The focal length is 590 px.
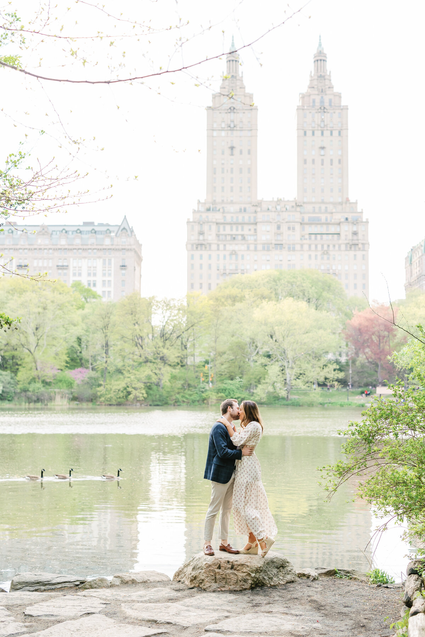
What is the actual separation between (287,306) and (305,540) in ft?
154

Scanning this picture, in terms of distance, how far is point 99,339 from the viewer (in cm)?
5941

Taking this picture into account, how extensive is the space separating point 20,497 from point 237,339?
155 feet

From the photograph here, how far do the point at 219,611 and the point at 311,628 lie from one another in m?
0.89

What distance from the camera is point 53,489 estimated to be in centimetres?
1497

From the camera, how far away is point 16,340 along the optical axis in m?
55.4

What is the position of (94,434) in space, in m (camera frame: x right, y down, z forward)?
(-5.78, 5.72, 29.19)

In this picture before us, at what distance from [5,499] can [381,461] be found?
9.56 m

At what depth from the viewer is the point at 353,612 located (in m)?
5.52

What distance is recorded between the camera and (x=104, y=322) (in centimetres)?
5959

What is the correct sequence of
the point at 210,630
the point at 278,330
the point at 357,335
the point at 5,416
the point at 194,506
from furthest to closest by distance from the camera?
the point at 357,335, the point at 278,330, the point at 5,416, the point at 194,506, the point at 210,630

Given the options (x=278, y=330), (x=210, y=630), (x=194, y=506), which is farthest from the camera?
(x=278, y=330)

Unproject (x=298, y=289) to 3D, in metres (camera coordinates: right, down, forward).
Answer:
(10.32, -3.48, 71.69)

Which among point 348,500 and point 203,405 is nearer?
point 348,500

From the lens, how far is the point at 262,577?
6281 millimetres

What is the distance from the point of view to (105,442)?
85.1 ft

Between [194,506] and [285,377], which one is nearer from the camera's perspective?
[194,506]

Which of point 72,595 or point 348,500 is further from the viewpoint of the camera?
point 348,500

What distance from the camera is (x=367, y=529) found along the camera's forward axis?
37.1ft

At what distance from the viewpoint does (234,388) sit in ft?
185

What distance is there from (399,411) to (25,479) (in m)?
12.5

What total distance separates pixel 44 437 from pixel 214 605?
77.2 ft

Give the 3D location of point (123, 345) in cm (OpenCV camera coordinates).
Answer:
(-880, 272, 5897)
